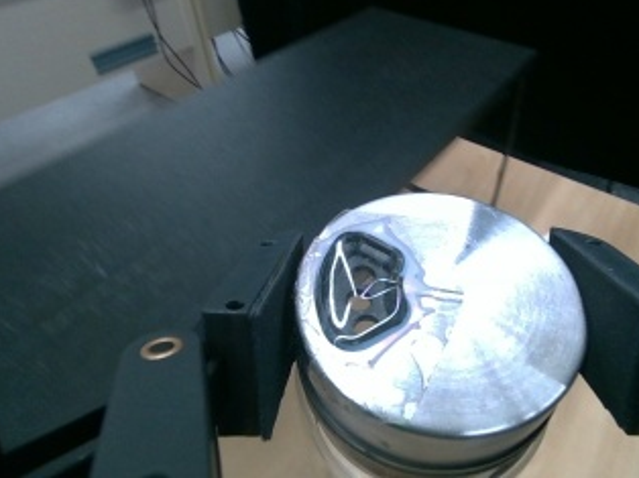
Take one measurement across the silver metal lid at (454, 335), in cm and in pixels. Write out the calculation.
Real span ~ 5.0 cm
Edges: (300, 335), (585, 335)
Apparent span = 585 - 300 = 285 px
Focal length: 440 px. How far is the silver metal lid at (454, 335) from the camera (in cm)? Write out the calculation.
Distance from the camera = focal length * real span / apparent span = 440 * 5.0 / 285 = 7.7 cm
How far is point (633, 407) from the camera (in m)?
0.074
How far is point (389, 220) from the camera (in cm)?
9.4
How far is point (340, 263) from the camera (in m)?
0.087
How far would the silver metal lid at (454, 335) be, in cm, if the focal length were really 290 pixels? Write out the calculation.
Distance from the camera = focal length * real span / apparent span = 290 * 5.0 / 285 = 5.1 cm
